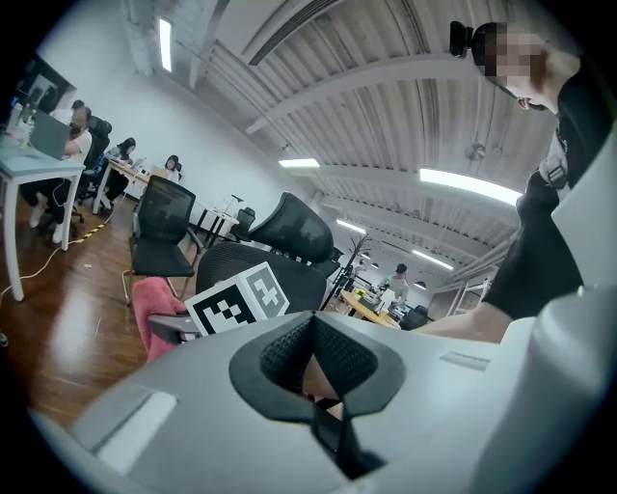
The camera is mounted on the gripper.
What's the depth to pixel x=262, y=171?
3.50 m.
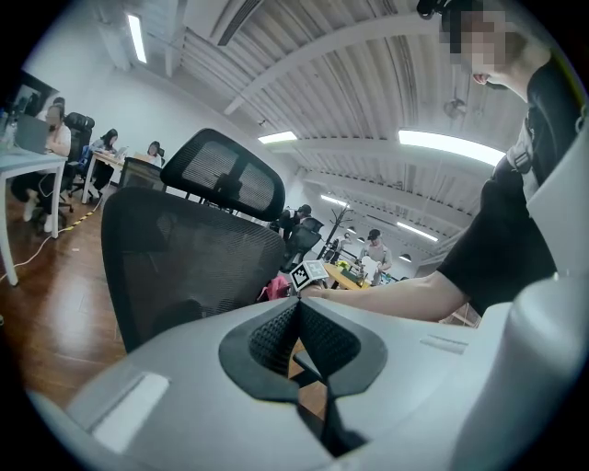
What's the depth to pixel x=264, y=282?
0.46 m.
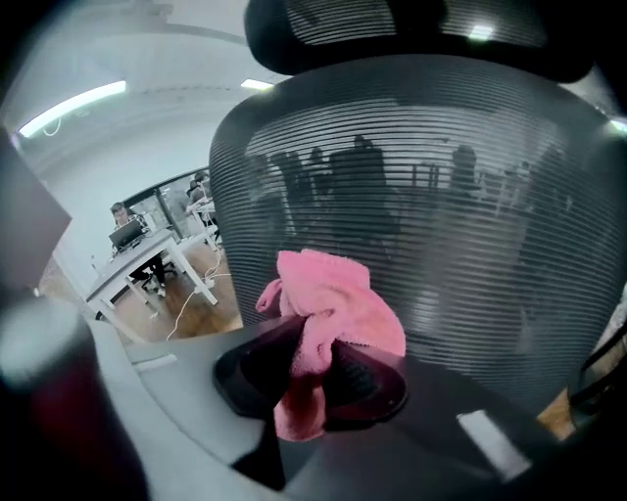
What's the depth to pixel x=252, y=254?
0.14 m.
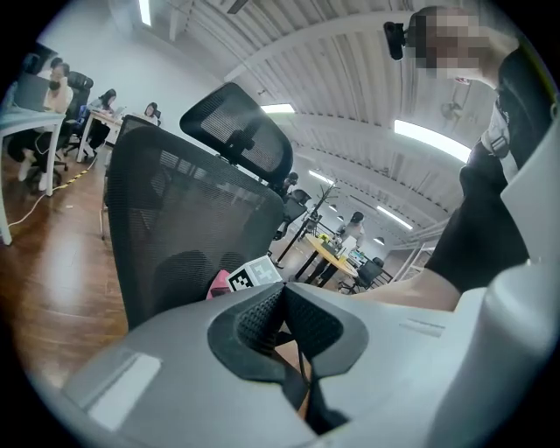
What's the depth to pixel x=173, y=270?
0.25 m.
